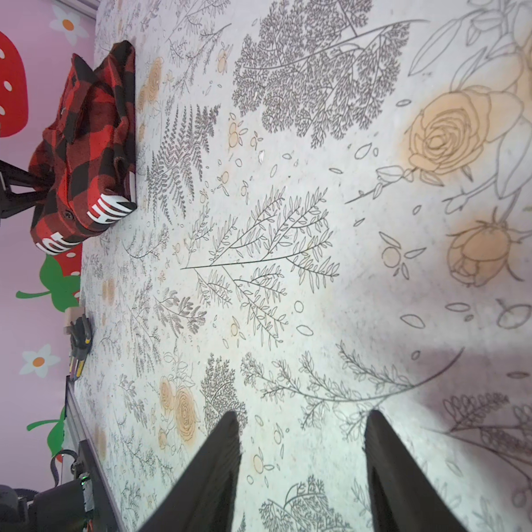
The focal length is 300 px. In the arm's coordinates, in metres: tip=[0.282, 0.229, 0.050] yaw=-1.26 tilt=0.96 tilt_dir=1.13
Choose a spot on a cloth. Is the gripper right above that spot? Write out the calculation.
Cloth: at (83, 159)
Spot straight below the gripper: (365, 402)
Error right in the image ~ -0.361 m
Error up in the image ~ 0.198 m
Image right, in the arm's axes = (cos(yaw), sin(yaw)) = (cos(-1.26), sin(-1.26)) = (0.306, -0.952)
Image up, in the arm's axes = (-sin(yaw), cos(yaw)) = (0.952, 0.306)
Move = error right * image right + error up * image up = -0.361 * (0.306, -0.952) + 0.198 * (0.952, 0.306) = (0.078, 0.404) m
New position = tip + move = (0.282, 0.229) + (0.078, 0.404) = (0.360, 0.633) m
Length of the move = sqrt(0.078**2 + 0.404**2) = 0.411 m
Lined up (within 0.02 m)? 0.411 >= 0.02, so no
